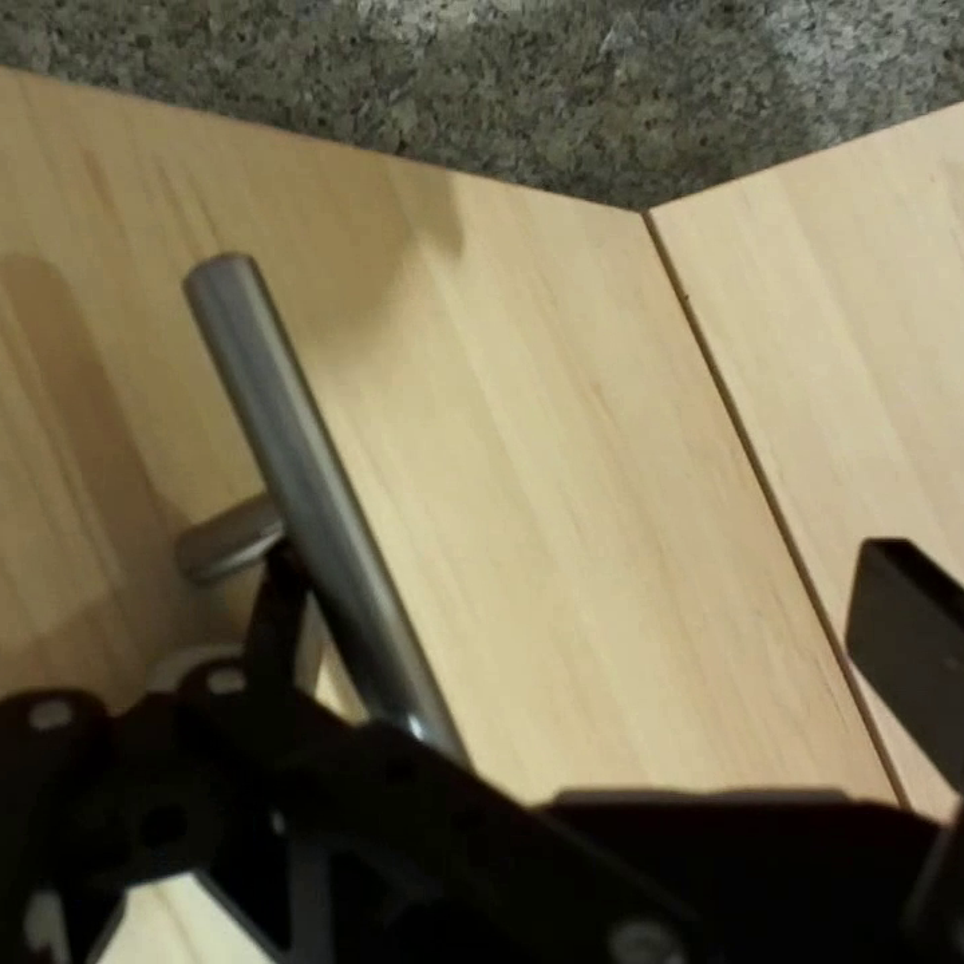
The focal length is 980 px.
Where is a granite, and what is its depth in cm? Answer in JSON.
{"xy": [620, 102], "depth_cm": 83.5}
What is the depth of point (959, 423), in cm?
49.5
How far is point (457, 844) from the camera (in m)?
0.08
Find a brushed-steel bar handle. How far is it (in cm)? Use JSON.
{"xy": [226, 292], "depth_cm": 13.4}
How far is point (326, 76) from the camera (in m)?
0.77
